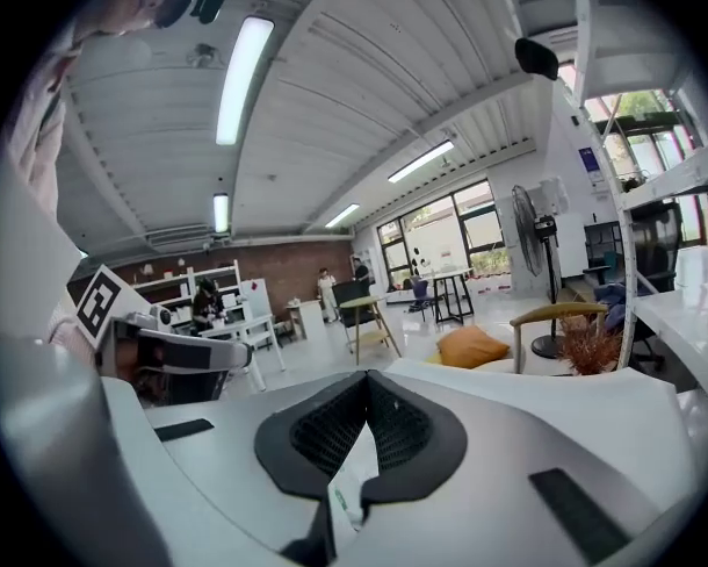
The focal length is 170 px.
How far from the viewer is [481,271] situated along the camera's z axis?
11.260 ft

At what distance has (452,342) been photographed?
44.22 inches

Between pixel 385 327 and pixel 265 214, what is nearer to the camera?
pixel 385 327

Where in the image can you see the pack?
(342,487)

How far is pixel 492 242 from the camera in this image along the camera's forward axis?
10.288 feet

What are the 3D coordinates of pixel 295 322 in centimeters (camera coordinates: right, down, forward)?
(-149.4, 98.1, 429.1)

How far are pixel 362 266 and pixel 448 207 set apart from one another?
2.858 m

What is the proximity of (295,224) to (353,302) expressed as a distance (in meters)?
3.624

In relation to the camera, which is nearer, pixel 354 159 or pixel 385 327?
pixel 385 327

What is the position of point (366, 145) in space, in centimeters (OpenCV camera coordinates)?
(15.4, -209.6, 226.5)

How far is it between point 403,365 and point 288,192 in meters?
3.601

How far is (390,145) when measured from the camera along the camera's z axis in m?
2.296

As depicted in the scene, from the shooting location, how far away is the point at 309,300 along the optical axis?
16.583ft

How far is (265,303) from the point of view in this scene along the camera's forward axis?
12.583ft

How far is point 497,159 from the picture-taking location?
2.395 metres

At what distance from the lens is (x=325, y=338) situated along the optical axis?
338.2 cm

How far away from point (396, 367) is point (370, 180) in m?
3.751

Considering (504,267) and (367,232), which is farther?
(367,232)
